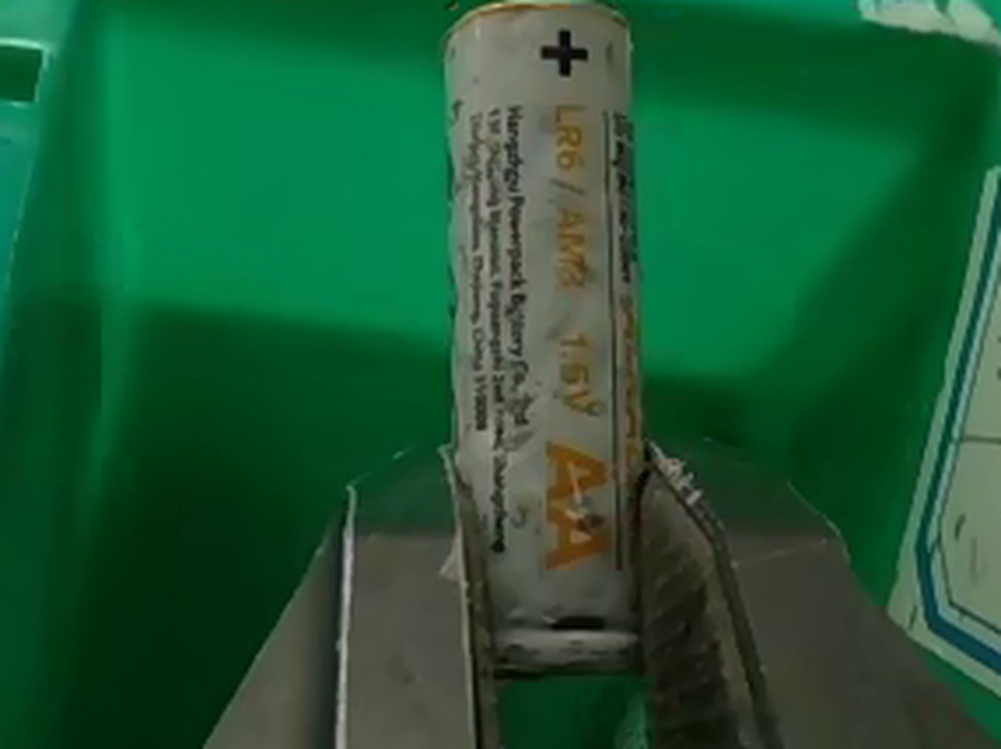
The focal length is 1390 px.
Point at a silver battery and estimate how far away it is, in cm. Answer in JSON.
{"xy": [540, 386], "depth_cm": 9.4}
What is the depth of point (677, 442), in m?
0.092
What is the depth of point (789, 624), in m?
0.070
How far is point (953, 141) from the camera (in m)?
0.165
